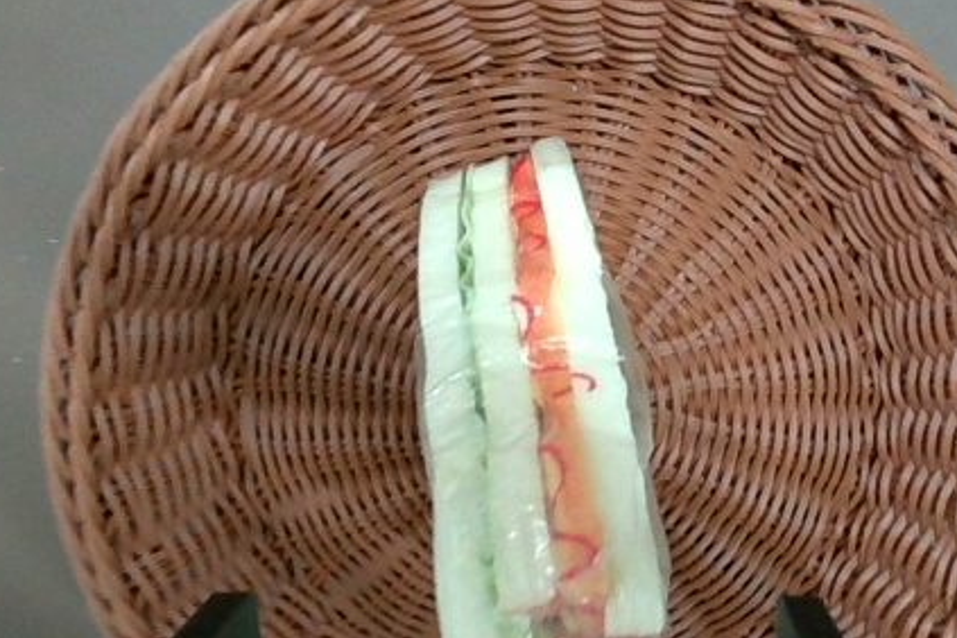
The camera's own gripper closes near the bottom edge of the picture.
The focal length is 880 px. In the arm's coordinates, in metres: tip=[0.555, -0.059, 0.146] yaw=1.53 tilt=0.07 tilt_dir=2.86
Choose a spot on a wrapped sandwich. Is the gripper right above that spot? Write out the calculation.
Wrapped sandwich: at (537, 444)
Spot straight below the gripper: (530, 567)
Error right in the picture ≈ 0.001 m
Error up in the picture ≈ 0.022 m
Picture right, in the arm's axes = (cos(yaw), sin(yaw)) = (cos(1.53), sin(1.53)) = (0.041, 0.999)
Picture up, in the arm's axes = (-sin(yaw), cos(yaw)) = (-0.999, 0.041)
Move = error right · picture right + error up · picture up = 0.001 · (0.041, 0.999) + 0.022 · (-0.999, 0.041) = (-0.022, 0.002) m
New position = tip + move = (0.555, -0.059) + (-0.022, 0.002) = (0.533, -0.057) m
Distance to move = √((-0.022)² + 0.002²) = 0.022 m
Lined up (within 0.02 m)? 0.022 ≥ 0.02, so no
